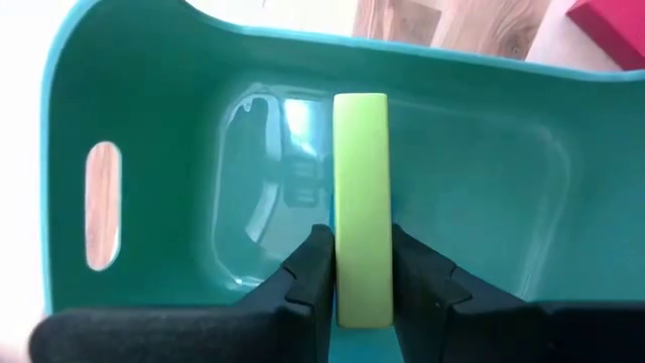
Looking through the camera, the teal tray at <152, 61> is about 11.2 centimeters away.
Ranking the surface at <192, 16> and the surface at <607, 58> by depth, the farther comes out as the surface at <607, 58>.
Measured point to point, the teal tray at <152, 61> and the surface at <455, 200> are 14.4 centimeters apart.
